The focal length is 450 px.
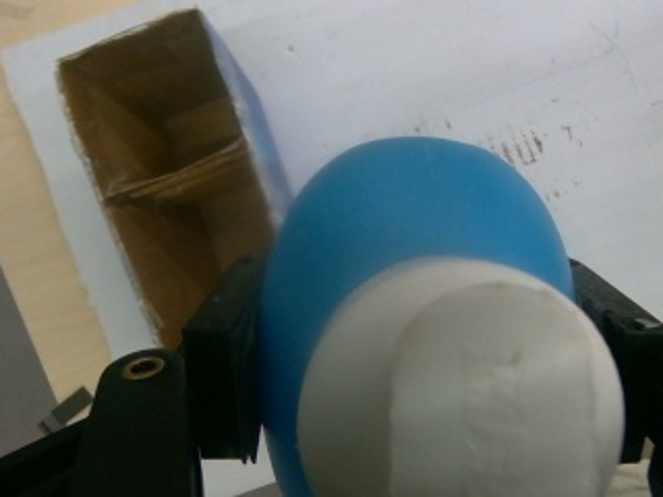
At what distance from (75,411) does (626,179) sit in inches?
24.97

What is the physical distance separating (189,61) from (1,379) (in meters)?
1.224

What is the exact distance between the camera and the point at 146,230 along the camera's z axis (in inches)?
13.26

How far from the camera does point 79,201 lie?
0.473 meters

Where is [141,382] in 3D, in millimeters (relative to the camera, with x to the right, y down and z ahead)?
(-29, 21, 71)

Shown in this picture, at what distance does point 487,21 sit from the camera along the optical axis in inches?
17.38

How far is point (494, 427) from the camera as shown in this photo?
5.4 cm

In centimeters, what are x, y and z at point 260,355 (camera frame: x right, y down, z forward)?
(-1.3, 2.0, 8.6)

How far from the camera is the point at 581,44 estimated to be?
0.439 m

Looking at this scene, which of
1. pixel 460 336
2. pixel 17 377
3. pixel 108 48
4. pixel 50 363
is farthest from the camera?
pixel 17 377

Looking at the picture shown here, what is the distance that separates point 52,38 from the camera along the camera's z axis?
1.534 ft

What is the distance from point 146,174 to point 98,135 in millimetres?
55

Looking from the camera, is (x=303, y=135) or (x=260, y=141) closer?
(x=260, y=141)

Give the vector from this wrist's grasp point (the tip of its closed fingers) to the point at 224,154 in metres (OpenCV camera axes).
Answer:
(-0.086, -0.070, 0.188)

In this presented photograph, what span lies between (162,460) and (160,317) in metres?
0.273

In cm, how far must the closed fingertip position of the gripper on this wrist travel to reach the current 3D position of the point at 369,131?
36.2

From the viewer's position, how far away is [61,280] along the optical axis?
491 mm

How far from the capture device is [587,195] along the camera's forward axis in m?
0.447

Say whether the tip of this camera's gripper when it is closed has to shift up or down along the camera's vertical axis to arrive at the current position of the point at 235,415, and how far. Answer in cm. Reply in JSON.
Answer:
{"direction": "down", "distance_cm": 2.1}

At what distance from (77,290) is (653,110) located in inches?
24.77

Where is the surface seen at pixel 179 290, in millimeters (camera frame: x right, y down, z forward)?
(-117, 33, 355)

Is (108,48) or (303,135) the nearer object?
(108,48)

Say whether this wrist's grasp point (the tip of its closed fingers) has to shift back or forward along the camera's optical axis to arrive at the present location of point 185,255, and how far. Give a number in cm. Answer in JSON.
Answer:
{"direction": "forward", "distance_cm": 27.6}

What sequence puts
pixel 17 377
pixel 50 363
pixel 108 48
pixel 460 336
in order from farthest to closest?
pixel 17 377 → pixel 50 363 → pixel 108 48 → pixel 460 336

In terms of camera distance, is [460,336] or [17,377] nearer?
[460,336]

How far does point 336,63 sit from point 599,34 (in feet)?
0.883

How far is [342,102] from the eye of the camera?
451 mm
